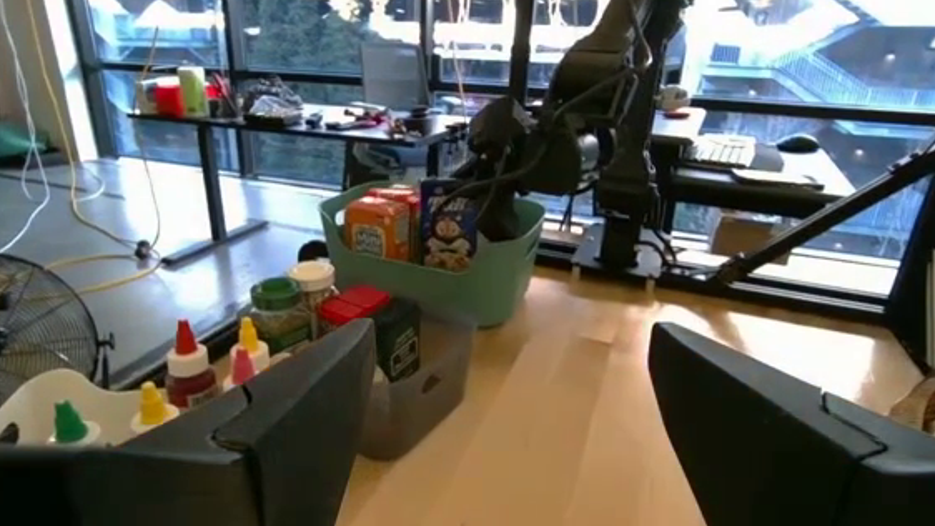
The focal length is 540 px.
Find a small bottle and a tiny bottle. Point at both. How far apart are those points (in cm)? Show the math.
Small bottle: at (153, 408), depth ≈ 32.4 cm
Tiny bottle: at (69, 420), depth ≈ 30.4 cm
Difference across the image ≈ 3.7 cm
Depth difference = 32.4 - 30.4 = 2.0 cm
Distance = √(difference across the image² + depth difference²) = √(3.7² + 2.0²) = 4.2 cm
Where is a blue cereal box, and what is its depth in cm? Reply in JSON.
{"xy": [450, 230], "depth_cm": 67.1}
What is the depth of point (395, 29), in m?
3.56
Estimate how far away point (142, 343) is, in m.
2.10
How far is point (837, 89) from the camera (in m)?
2.87
